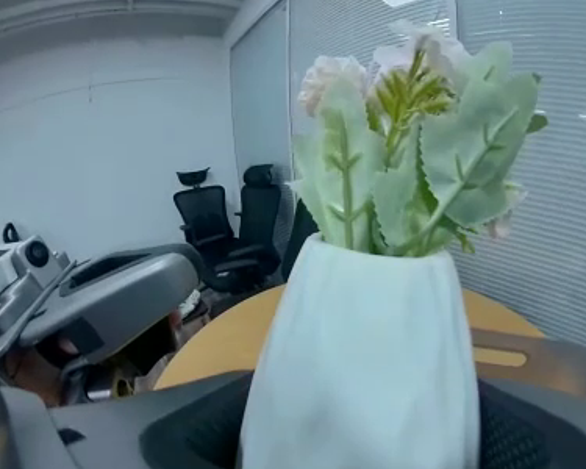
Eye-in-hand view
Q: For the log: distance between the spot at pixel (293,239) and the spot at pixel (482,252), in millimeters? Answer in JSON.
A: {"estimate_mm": 988}
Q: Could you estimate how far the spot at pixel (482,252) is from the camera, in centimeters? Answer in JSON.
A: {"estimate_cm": 68.1}
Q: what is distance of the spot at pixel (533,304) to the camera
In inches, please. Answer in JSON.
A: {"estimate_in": 20.5}
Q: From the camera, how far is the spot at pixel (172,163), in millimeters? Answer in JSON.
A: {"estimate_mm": 2344}
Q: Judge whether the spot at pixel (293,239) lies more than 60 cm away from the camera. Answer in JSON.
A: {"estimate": true}
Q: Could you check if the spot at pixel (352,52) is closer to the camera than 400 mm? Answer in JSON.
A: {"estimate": false}
